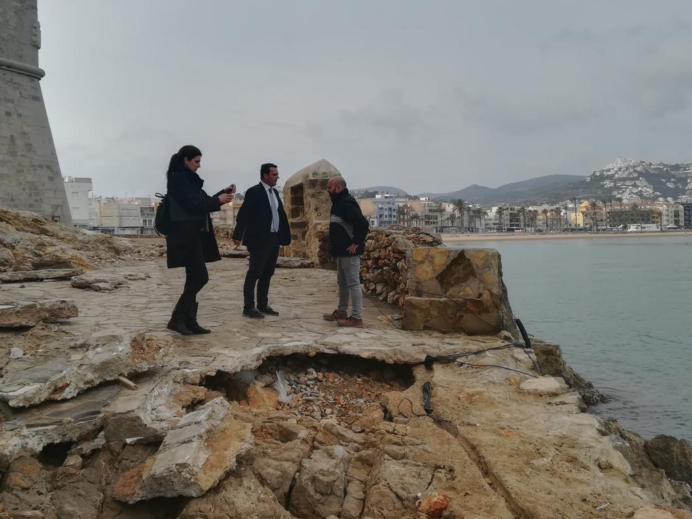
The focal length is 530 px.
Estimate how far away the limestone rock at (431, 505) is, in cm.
257.4
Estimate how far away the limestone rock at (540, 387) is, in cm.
407.8
